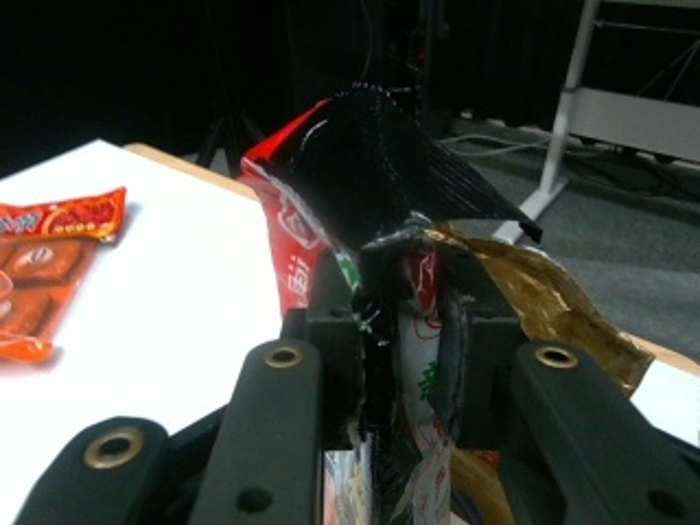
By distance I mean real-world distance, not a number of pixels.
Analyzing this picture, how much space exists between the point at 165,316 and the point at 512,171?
170.8 centimetres

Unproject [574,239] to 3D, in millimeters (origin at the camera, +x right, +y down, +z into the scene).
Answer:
(722, -74, 1537)

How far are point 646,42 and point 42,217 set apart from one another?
1.698 meters

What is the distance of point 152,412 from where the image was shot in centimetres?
34.4

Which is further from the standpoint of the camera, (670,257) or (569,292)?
(670,257)

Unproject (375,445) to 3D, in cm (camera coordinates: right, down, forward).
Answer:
(0.5, 3.4, 8.9)

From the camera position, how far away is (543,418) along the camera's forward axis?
61 millimetres

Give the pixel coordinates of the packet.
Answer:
(364, 206)

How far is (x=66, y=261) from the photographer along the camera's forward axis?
0.461 m

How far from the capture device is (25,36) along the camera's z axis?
3.655 feet

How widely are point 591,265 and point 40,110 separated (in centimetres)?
158.4

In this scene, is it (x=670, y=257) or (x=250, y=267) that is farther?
(x=670, y=257)

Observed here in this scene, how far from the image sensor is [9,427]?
1.110ft

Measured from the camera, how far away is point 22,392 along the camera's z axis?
0.361 m

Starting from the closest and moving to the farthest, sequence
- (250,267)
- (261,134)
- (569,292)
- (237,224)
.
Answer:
(569,292), (250,267), (237,224), (261,134)

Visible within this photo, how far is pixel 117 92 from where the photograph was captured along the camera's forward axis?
139.2 centimetres

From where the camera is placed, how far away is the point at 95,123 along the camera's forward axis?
4.427 feet

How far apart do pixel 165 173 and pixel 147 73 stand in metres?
1.042
